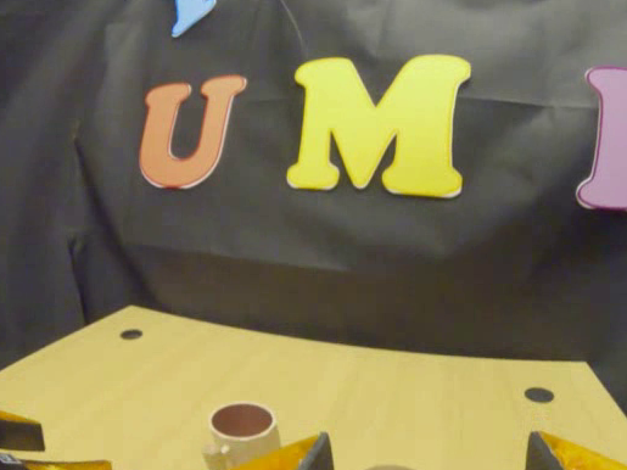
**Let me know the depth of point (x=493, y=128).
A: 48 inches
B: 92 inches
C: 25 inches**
C: 25 inches

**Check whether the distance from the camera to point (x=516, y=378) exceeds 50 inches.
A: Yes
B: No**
B: No

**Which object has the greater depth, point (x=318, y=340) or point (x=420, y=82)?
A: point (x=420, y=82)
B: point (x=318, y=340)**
B: point (x=318, y=340)

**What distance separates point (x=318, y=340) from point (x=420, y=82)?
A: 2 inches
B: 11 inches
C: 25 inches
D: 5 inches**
C: 25 inches

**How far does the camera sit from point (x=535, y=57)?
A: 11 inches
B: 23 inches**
B: 23 inches

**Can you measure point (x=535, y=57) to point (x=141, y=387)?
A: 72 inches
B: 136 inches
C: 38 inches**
C: 38 inches

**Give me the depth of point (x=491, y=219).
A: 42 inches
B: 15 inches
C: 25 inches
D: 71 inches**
C: 25 inches

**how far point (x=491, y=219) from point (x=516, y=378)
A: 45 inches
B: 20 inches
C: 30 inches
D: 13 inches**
D: 13 inches

